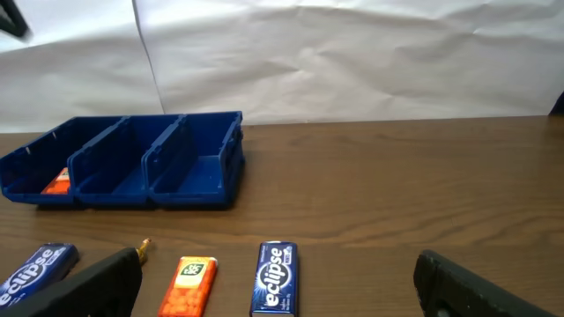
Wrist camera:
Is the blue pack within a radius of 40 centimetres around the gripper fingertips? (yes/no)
Yes
